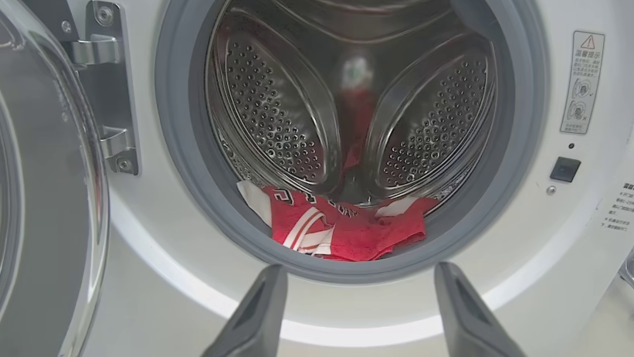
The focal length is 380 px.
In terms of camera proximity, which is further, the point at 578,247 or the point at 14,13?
the point at 578,247

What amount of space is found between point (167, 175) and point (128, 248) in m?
0.080

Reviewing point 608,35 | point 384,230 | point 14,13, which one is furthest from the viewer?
point 384,230

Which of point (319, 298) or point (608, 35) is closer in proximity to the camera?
point (608, 35)

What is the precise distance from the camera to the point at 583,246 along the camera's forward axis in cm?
30.5

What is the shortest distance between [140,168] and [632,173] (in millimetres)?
409

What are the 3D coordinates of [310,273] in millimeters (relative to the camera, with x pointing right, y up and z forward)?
(-6, -93, 366)

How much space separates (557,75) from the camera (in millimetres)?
277

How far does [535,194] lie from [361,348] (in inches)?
9.20

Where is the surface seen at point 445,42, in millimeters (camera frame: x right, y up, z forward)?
(190, 198, 563)

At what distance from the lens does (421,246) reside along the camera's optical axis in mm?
338

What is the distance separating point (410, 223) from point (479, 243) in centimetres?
6.7

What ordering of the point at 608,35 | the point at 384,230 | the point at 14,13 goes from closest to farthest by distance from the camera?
1. the point at 14,13
2. the point at 608,35
3. the point at 384,230

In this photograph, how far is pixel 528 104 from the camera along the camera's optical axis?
0.281m

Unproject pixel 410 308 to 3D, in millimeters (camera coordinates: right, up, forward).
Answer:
(95, -131, 361)

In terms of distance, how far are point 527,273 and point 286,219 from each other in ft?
0.769

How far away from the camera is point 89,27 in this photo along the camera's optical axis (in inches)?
11.71

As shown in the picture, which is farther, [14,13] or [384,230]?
[384,230]

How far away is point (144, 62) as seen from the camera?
1.010ft

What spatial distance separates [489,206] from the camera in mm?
316

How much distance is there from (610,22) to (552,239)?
0.174m

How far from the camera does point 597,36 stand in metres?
0.261

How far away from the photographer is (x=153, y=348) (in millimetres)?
414
